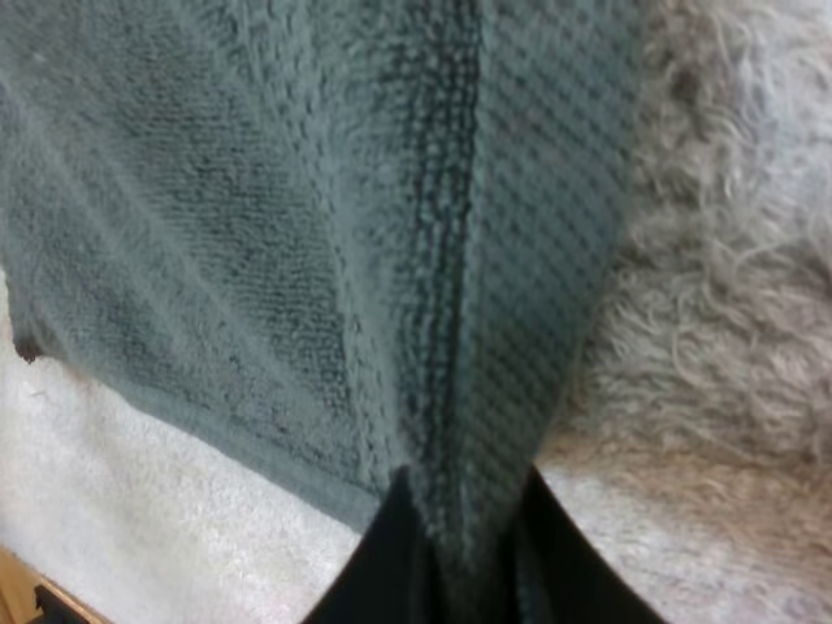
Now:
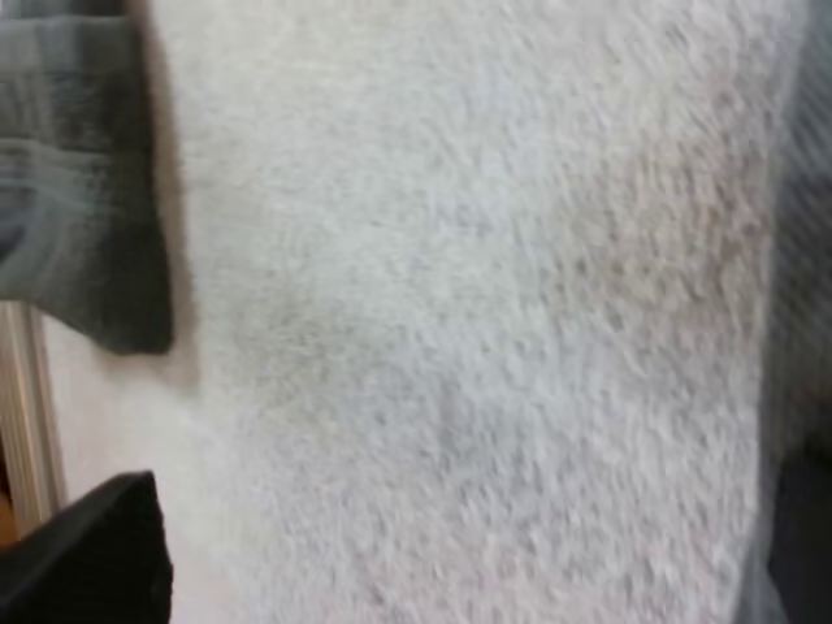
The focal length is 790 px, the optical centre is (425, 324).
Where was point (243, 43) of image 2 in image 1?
out of view
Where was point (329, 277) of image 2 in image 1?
out of view
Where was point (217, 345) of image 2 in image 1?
out of view
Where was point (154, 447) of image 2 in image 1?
out of view
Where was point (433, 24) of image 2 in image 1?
out of view
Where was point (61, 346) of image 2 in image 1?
out of view
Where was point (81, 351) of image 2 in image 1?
out of view
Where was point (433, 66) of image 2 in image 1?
out of view
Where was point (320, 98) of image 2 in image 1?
out of view
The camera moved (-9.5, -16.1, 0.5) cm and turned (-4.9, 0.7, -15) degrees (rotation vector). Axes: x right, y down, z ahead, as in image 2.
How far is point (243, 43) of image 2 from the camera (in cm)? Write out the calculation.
In image 1: out of view, so can't triangulate
Estimated depth ≈ 23.5 cm
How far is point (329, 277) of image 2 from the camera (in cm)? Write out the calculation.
In image 1: out of view, so can't triangulate
Estimated depth ≈ 23.1 cm
